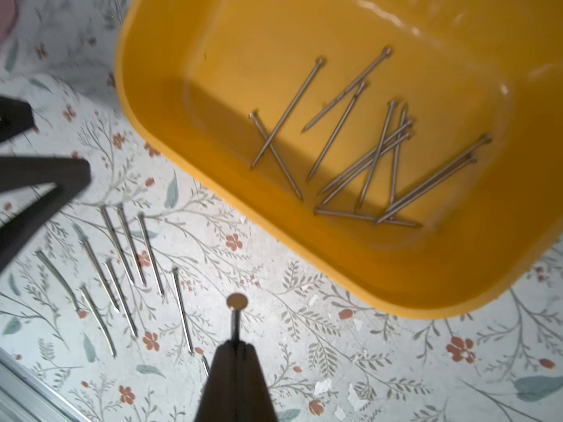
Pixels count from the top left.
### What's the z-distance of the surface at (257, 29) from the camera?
About 7.9 inches

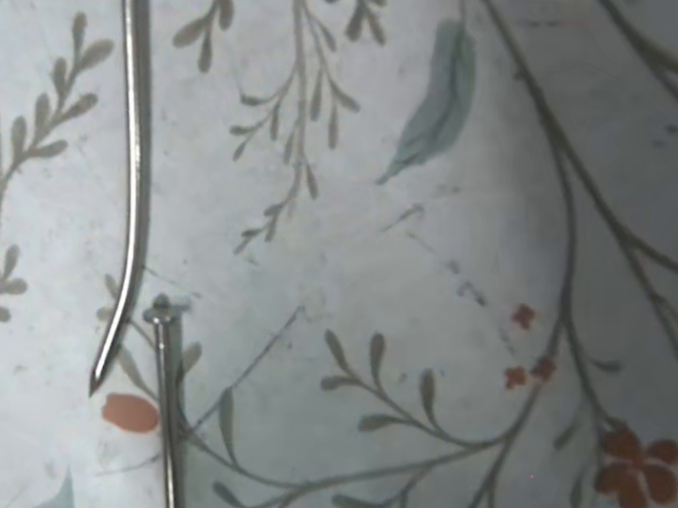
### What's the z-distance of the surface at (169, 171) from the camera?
About 4.3 inches

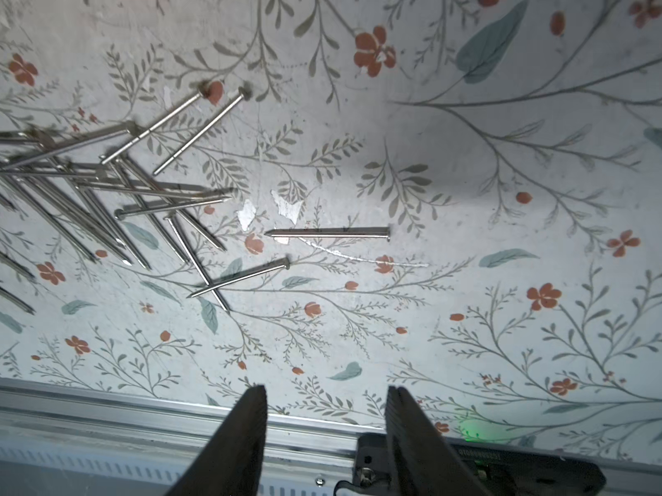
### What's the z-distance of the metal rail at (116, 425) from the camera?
About 10.6 inches

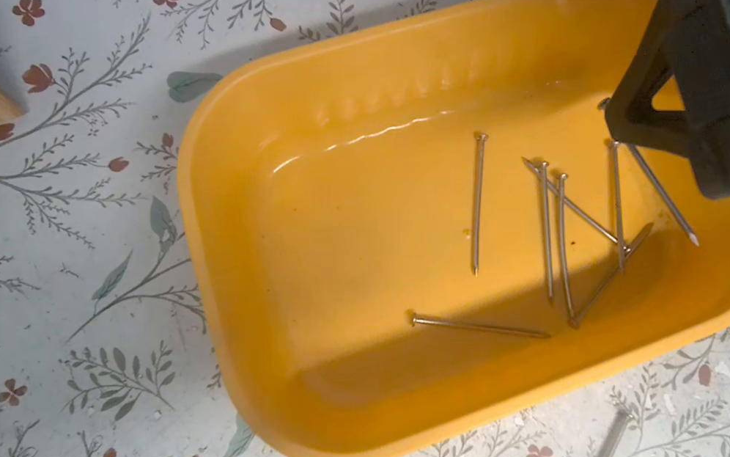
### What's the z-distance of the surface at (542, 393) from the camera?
About 7.1 inches

